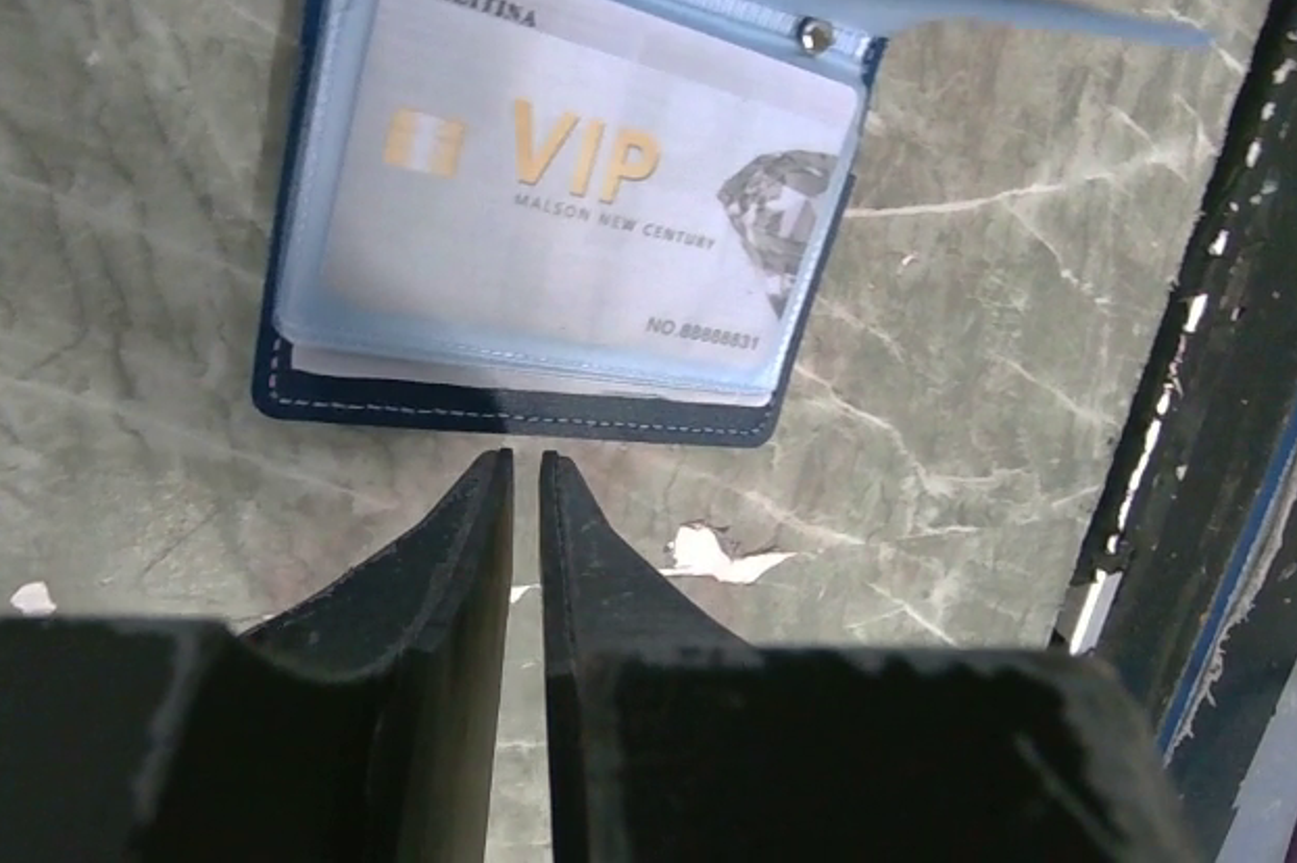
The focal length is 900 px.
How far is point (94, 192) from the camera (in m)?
0.130
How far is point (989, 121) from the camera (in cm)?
18.7
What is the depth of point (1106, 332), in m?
0.224
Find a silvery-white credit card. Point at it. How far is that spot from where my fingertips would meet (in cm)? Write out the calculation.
Where the fingertips would meet: at (525, 474), depth ≈ 14.9 cm
Silvery-white credit card: at (593, 186), depth ≈ 13.1 cm
Ahead = object depth - fingertip depth = 13.1 - 14.9 = -1.8 cm
Right of the fingertips ≈ 1.1 cm
Down from the fingertips ≈ -4.4 cm
Distance = √(ahead² + right² + down²) = √((-1.8)² + 1.1² + (-4.4)²) = 4.9 cm
